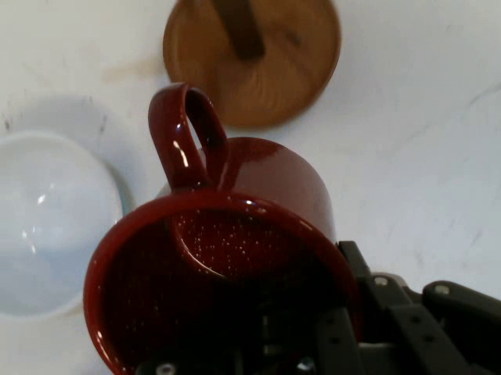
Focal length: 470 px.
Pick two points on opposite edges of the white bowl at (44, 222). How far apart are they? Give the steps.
True size ≈ 13.0 cm
Opposite edges: (61, 136), (61, 312)
Apparent size = 312 - 136 = 176 px
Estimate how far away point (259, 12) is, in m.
0.399
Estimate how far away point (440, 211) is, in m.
0.365
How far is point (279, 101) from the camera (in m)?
0.389
